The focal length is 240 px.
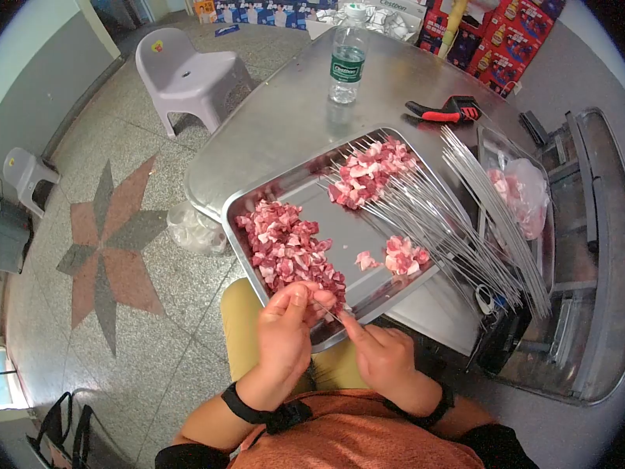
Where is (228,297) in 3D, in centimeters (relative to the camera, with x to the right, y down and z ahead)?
(-17.7, 13.2, 47.2)

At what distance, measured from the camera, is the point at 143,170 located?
1.01 metres

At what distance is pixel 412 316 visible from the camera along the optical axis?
1.185 feet

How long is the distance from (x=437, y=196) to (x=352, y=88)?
30.5cm

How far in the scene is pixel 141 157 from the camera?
104.1 centimetres

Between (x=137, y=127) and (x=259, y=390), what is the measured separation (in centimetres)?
160.4

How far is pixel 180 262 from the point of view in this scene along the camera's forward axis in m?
0.88

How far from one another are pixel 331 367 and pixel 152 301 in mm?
838

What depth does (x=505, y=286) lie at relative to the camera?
0.29 m

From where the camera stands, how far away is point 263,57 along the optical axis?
1.28m

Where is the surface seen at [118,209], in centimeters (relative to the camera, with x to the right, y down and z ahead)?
(-98.8, -13.6, 92.9)

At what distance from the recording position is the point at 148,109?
3.710 ft

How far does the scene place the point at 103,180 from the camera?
102.1cm

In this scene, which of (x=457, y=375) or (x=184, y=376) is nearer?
(x=457, y=375)

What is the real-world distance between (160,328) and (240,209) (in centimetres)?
80.9

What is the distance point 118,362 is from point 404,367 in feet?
4.21

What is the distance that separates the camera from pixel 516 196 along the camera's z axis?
328mm

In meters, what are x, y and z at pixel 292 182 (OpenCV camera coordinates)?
(-0.035, -0.092, 0.417)

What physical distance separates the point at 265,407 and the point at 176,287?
81.8 cm
